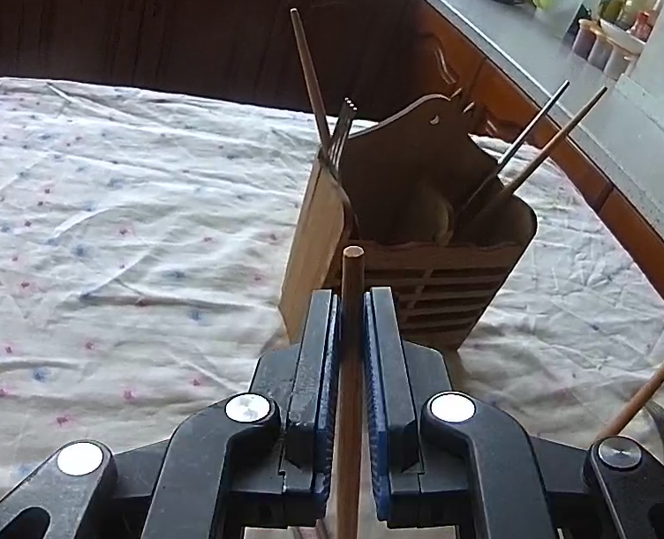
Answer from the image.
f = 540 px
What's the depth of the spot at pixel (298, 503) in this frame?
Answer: approx. 70 millimetres
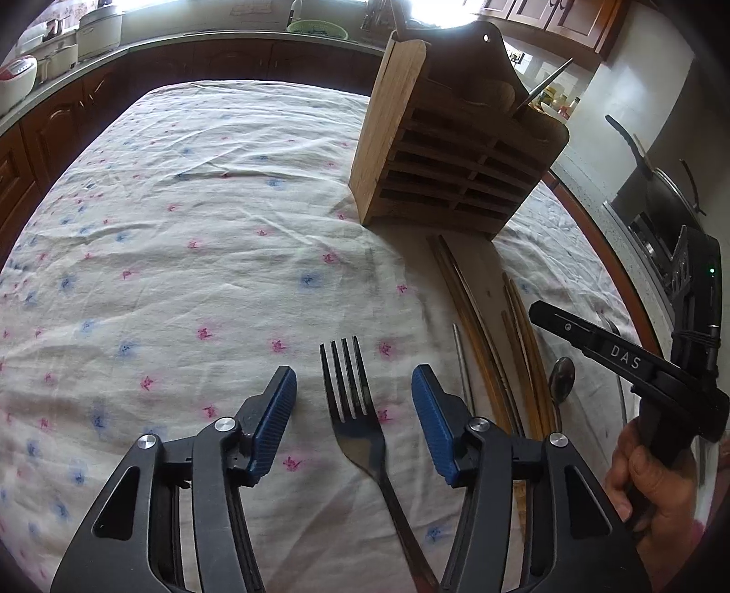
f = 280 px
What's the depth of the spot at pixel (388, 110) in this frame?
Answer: approx. 146 millimetres
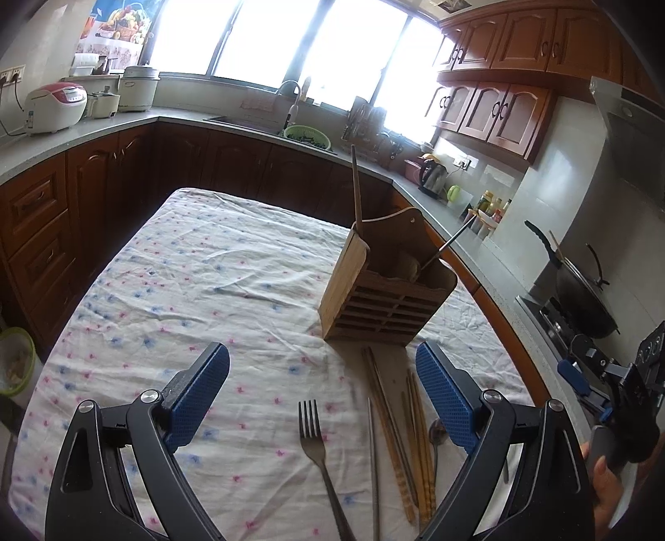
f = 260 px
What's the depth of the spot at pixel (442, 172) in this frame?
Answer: approx. 1389 millimetres
